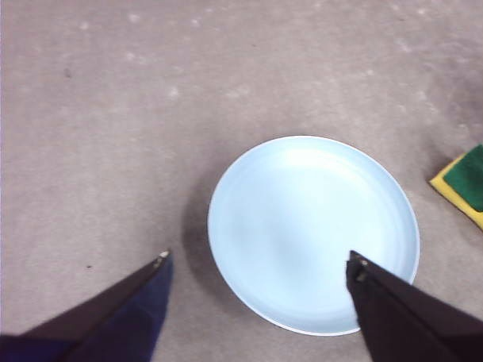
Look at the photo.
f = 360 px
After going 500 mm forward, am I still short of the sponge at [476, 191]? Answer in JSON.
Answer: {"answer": false}
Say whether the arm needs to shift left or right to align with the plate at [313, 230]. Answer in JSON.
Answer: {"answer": "right"}
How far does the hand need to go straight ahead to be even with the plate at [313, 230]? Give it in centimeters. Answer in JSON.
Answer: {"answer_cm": 21.6}
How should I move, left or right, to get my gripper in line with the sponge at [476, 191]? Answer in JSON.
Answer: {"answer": "right"}
